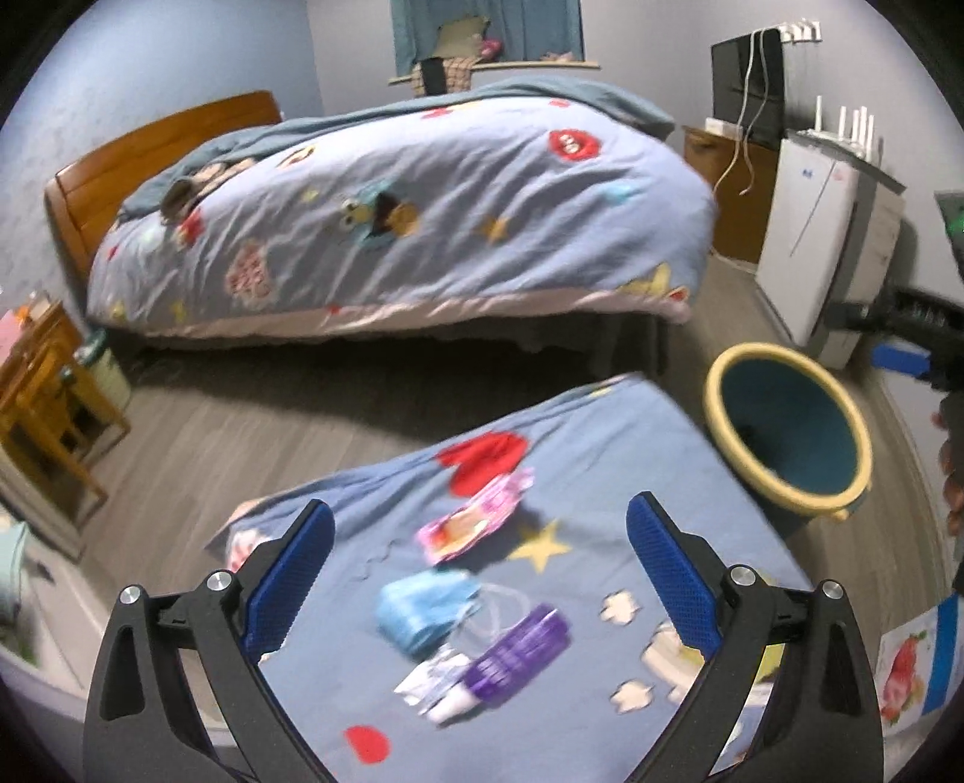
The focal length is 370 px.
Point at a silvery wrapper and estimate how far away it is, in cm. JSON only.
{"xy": [431, 684], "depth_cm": 21.8}
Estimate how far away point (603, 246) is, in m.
0.39
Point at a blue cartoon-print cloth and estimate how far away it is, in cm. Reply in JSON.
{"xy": [603, 458], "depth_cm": 35.6}
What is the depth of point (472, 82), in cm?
208.9
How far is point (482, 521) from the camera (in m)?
0.30
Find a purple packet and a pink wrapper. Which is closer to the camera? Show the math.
Purple packet: at (520, 654), depth ≈ 21.7 cm
Pink wrapper: at (473, 526), depth ≈ 30.1 cm
Compare the depths: 21.7 < 30.1
Closer: purple packet
